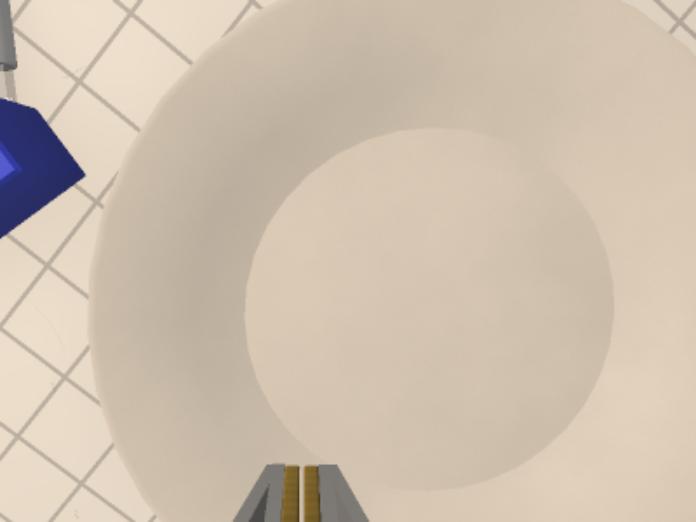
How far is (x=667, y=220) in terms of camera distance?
21.5cm

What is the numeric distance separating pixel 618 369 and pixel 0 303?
0.827 ft

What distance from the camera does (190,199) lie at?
199 mm

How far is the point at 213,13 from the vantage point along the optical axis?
205mm

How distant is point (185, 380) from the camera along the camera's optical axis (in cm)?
20.9

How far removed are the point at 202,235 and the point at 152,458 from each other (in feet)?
0.285

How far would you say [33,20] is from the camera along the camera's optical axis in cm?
20.0

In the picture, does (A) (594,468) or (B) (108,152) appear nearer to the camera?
(B) (108,152)

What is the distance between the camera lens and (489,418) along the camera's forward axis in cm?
22.9

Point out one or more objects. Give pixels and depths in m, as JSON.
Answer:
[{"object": "plate", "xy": [441, 277], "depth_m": 0.220}]

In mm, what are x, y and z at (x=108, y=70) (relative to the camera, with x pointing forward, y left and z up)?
(205, 93, 74)

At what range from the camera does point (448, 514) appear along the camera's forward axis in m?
0.230

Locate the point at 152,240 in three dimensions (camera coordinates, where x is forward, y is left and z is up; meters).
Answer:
(0.197, 0.072, 0.007)

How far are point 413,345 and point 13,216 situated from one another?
16.1cm

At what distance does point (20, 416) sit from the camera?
0.219 meters

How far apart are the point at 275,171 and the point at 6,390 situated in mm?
144
